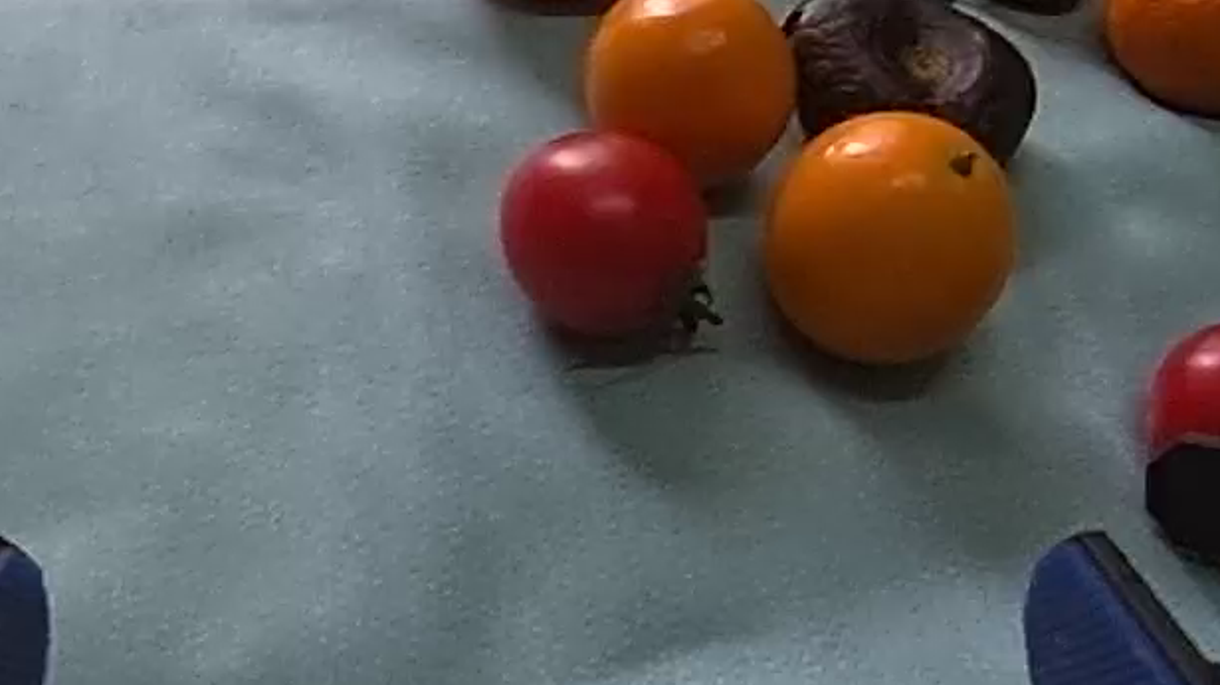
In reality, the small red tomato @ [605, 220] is 29 millimeters wide.
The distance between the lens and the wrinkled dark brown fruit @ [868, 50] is 208 millimeters.
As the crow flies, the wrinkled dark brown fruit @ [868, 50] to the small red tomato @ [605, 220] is 68 millimeters.
